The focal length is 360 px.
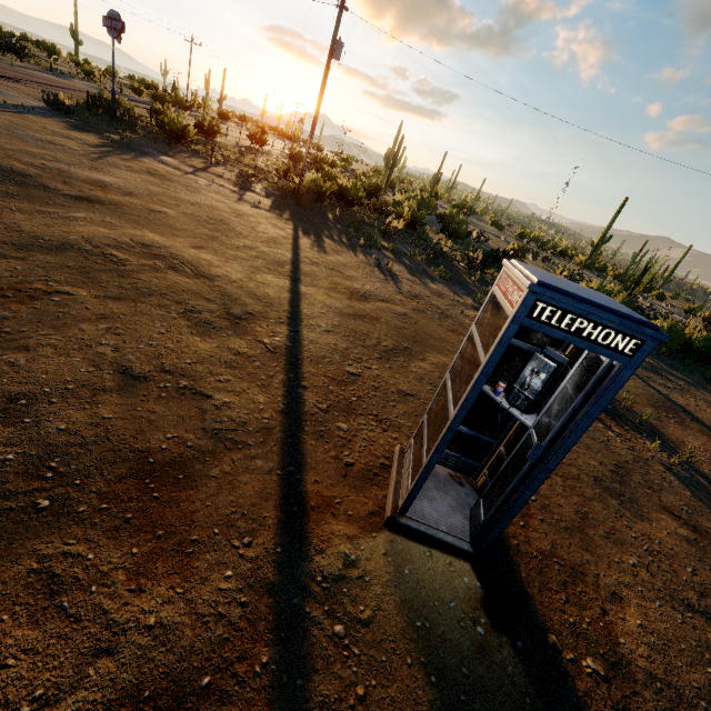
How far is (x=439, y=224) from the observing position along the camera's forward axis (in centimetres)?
3475

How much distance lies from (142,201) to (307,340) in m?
7.21

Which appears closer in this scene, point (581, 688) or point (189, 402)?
point (581, 688)

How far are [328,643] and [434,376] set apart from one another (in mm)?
4952

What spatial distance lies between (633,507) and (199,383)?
6627 millimetres

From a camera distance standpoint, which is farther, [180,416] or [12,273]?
[12,273]

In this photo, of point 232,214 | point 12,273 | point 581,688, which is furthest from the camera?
point 232,214

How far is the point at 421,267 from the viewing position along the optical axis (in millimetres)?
15211

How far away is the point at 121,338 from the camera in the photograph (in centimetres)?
474

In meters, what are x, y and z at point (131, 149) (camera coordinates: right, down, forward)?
(-9.41, -8.66, 14.95)

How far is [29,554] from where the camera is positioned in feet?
8.19

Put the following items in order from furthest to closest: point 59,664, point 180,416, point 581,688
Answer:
point 180,416
point 581,688
point 59,664

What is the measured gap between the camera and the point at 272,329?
6.32 meters

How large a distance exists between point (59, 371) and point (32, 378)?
234 mm

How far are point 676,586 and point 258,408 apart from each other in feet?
18.1

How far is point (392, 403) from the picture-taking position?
562cm

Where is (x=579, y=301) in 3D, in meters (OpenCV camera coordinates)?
(1.56, -0.37, 2.47)

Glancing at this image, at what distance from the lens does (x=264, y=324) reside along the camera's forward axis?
636 cm

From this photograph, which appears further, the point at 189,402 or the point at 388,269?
the point at 388,269

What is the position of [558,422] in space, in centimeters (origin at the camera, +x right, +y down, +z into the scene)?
(168, 56, 295)

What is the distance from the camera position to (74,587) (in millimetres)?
2422

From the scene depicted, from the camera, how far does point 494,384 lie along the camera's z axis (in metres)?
3.91

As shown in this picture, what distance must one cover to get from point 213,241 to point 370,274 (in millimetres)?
4771
